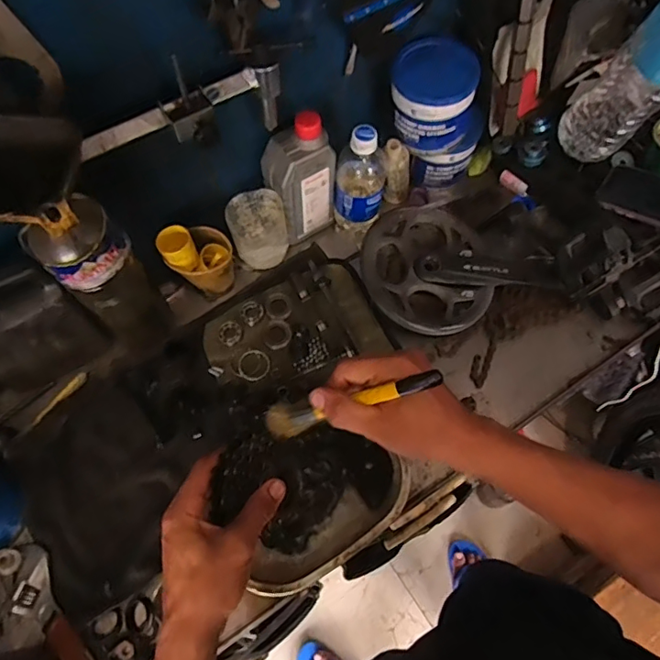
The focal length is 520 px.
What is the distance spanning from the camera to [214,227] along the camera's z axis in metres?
0.624

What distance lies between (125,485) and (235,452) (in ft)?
0.704

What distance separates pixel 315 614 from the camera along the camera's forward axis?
4.212 feet

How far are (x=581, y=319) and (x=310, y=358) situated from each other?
347mm

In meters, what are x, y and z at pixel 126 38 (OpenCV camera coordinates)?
(-0.177, -0.253, 0.454)

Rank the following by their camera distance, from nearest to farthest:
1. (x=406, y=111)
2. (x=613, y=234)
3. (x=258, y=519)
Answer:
(x=258, y=519) → (x=613, y=234) → (x=406, y=111)

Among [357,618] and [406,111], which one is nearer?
[406,111]

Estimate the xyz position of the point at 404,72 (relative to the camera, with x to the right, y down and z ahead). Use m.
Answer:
(0.088, -0.302, 0.612)

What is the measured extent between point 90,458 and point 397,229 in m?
0.466

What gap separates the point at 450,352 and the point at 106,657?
495mm

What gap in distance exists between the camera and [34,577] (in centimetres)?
54.5

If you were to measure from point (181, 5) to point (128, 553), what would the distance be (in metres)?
0.538

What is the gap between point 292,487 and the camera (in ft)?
1.860

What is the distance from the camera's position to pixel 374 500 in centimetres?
55.9

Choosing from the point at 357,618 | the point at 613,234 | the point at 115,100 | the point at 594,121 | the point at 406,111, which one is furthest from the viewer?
the point at 357,618

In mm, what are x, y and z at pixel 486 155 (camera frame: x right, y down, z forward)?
(228, -254, 760)

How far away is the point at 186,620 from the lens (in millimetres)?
364

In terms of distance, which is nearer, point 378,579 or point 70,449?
point 70,449

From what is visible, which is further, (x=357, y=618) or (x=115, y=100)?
(x=357, y=618)

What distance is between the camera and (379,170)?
67.3cm

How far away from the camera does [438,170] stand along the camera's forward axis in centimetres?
72.5

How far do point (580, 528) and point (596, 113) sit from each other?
55.9 centimetres

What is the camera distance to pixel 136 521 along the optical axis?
57.1cm
